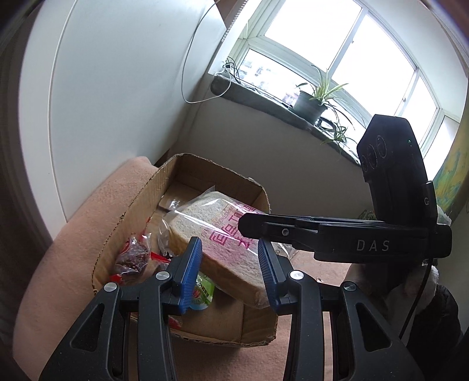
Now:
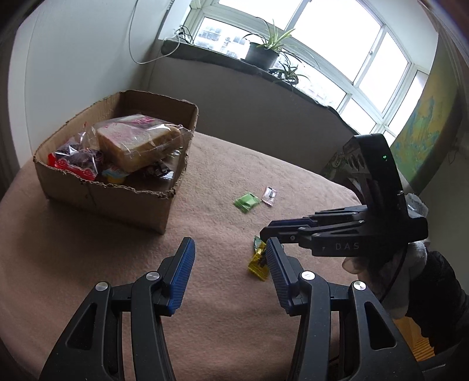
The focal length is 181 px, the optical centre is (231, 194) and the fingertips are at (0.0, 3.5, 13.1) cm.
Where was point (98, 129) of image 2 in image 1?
[170, 224]
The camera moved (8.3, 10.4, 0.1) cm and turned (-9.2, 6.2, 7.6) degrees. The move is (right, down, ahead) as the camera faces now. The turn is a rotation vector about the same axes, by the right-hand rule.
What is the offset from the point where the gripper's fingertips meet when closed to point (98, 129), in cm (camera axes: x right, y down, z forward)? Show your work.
Same point in image 1: (170, 224)
Lens distortion: too large to triangulate
Estimated depth ≈ 18.2 cm
Right of the camera ≈ -17.9 cm
Down from the camera ≈ -8.7 cm
From the fingertips = (right, down, depth) − fingertips = (-17.9, -8.7, 18.2) − (0.0, 3.5, 13.1) = (-17.9, -12.2, 5.1) cm
Between the fingers? no
